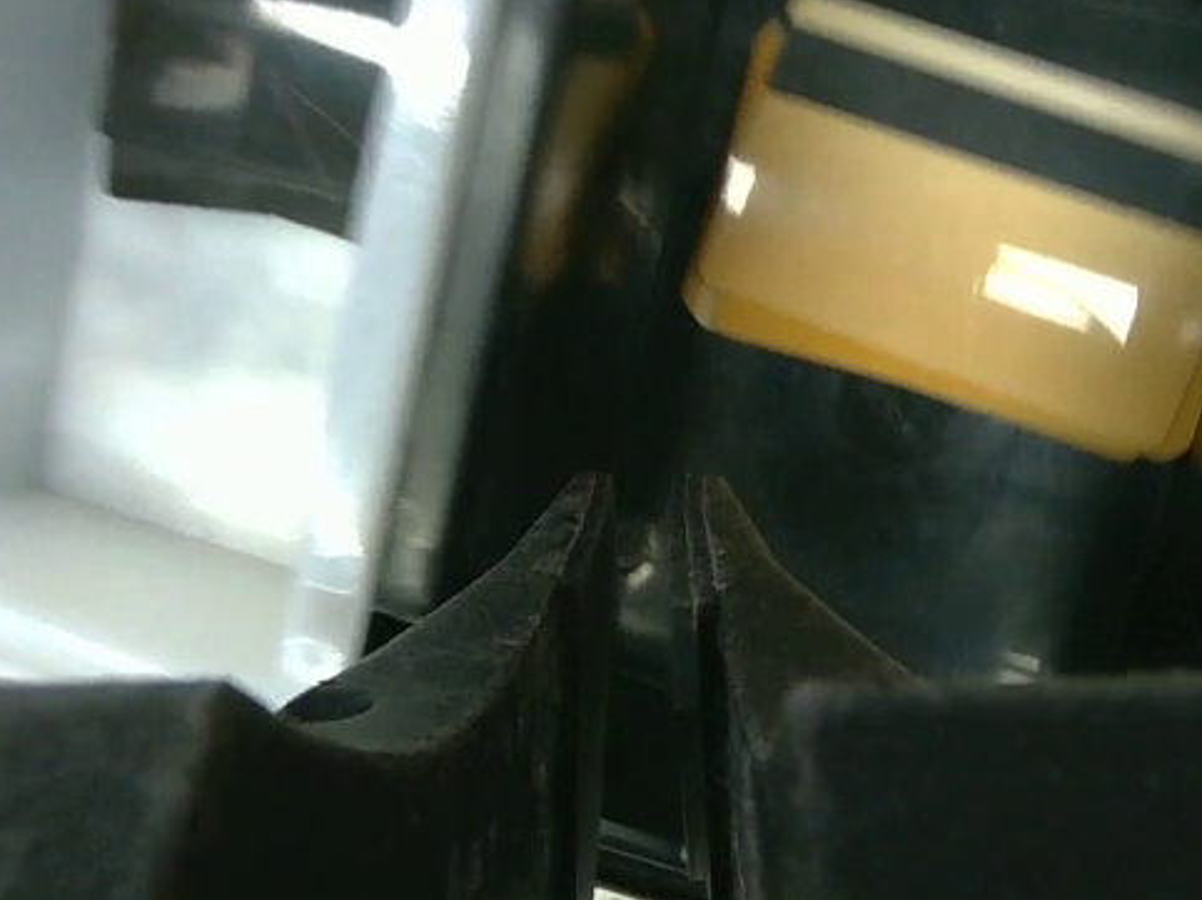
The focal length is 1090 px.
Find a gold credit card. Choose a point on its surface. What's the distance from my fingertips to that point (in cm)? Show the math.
Where the fingertips would meet: pixel (646, 494), depth ≈ 14.9 cm
Gold credit card: pixel (986, 218), depth ≈ 18.5 cm
Forward = object depth − fingertip depth = 18.5 − 14.9 = 3.6 cm
Right of the fingertips ≈ 5.6 cm
Down from the fingertips ≈ -4.3 cm
Straight-line distance = √(forward² + right² + down²) = √(3.6² + 5.6² + (-4.3)²) = 7.9 cm
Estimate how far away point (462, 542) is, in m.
0.14
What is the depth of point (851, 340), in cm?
19.1
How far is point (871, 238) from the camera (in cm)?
18.9
